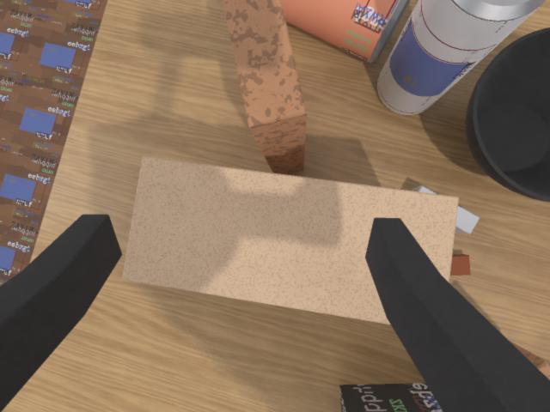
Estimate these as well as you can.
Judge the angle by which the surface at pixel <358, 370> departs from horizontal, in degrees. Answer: 0
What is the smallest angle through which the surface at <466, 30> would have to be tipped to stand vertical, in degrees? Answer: 0
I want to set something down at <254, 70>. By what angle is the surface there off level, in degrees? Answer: 0
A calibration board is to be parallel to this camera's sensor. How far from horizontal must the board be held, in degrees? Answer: 6
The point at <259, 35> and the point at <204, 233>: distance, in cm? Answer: 10
